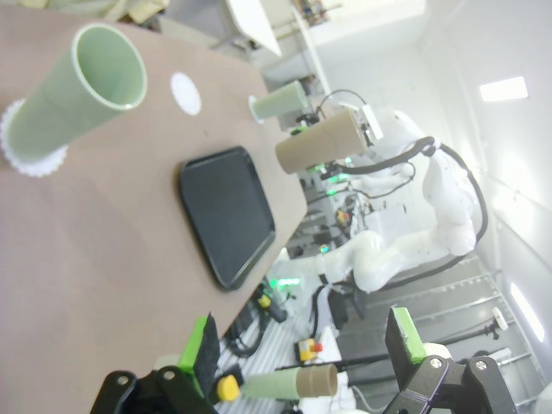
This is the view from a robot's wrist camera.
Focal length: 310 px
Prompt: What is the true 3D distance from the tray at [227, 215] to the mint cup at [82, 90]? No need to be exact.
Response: 470 millimeters or so.

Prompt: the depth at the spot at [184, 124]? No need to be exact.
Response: About 592 millimeters.

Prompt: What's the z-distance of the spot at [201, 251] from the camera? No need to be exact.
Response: About 542 millimeters.

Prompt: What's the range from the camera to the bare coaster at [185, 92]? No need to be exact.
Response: Its depth is about 621 millimeters.

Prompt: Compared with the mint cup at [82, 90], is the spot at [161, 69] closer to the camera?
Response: No

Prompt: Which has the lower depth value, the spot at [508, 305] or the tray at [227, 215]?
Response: Closer: the tray at [227, 215]

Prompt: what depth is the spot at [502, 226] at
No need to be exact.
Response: Somewhere near 3479 millimeters.

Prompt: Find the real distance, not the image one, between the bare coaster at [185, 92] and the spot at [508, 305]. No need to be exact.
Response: Straight line: 4347 millimeters.

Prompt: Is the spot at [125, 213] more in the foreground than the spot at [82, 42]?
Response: No

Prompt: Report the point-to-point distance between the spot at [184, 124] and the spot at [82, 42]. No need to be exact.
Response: Around 379 millimeters.

